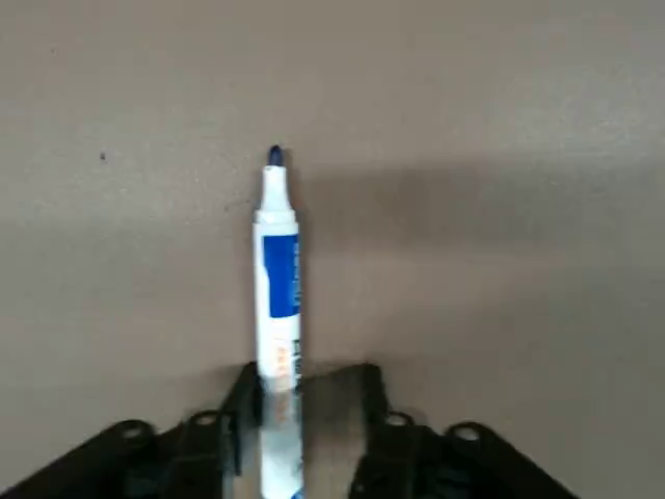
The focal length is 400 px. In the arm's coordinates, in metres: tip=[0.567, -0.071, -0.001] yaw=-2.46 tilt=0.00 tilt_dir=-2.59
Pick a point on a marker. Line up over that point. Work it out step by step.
Marker: at (275, 226)
Where the gripper would land: (312, 386)
Offset right in the image ~ -0.009 m
Offset up in the image ~ 0.063 m
Image right, in the arm's axes = (cos(yaw), sin(yaw)) = (cos(-2.46), sin(-2.46)) = (-0.777, -0.630)
Image up, in the arm's axes = (-sin(yaw), cos(yaw)) = (0.630, -0.777)
Move = offset right * image right + offset up * image up = -0.009 * (-0.777, -0.630) + 0.063 * (0.630, -0.777) = (0.047, -0.043) m
New position = tip + move = (0.567, -0.071) + (0.047, -0.043) = (0.614, -0.114) m
Length of the move = sqrt(0.047**2 + (-0.043)**2) = 0.064 m
Lined up before the move (within 0.02 m)? 0.064 >= 0.02, so no
